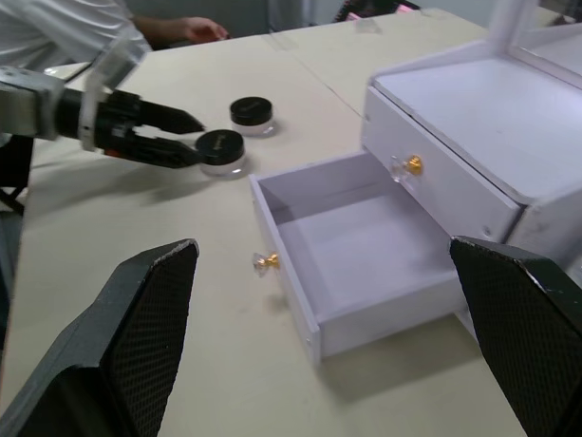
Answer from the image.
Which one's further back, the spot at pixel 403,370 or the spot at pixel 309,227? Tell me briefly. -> The spot at pixel 309,227.
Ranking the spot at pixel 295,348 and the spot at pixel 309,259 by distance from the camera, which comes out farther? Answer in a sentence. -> The spot at pixel 309,259 is the more distant one.
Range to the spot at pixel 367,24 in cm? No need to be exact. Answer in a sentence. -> It's roughly 73 cm from the lens.
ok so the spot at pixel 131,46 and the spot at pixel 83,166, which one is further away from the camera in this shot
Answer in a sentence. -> The spot at pixel 83,166, it's more distant.
